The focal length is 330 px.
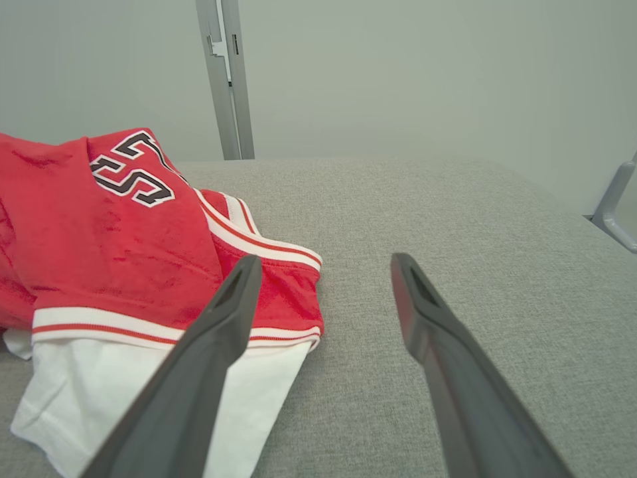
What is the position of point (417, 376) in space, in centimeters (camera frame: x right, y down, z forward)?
(5.9, 8.3, 19.6)

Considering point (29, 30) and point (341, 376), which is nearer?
point (341, 376)

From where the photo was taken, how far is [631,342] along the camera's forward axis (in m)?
0.220

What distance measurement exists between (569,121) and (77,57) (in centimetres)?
105.6

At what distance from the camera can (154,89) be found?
622 millimetres

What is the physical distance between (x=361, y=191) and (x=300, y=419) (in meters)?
0.251

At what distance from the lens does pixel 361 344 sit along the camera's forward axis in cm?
21.1

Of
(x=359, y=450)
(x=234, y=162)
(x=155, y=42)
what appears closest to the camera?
(x=359, y=450)

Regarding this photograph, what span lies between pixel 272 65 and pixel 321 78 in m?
0.099

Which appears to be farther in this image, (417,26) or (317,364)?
(417,26)

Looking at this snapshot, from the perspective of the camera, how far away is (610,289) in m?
0.261

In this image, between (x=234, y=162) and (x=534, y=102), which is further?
(x=534, y=102)

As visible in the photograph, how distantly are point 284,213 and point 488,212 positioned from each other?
214mm

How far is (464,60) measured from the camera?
2.153 feet

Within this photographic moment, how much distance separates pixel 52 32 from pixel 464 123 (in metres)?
0.830

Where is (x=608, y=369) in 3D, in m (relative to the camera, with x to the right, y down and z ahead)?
(0.185, 0.083, 0.204)

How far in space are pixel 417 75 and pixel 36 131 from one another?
0.789 meters

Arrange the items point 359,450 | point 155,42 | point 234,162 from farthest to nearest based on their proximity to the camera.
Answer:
point 155,42, point 234,162, point 359,450

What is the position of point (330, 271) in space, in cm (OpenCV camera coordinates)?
(0.9, 2.6, 26.1)

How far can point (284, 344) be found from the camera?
18.9 cm

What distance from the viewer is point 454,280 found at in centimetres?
25.8

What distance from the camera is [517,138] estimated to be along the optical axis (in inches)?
30.39

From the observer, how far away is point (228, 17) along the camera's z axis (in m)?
0.573
